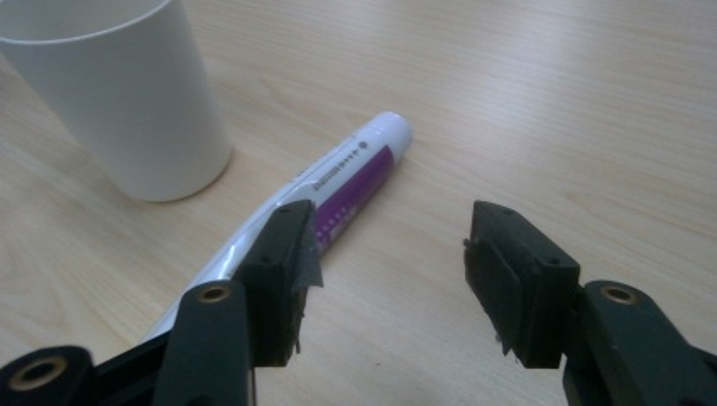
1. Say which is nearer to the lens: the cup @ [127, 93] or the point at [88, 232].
The cup @ [127, 93]
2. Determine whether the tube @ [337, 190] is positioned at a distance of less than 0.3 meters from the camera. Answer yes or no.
Yes
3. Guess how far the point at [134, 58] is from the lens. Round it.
0.15 meters
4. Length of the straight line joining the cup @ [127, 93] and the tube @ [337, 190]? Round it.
0.10 meters
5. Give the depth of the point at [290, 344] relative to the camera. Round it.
0.08 meters
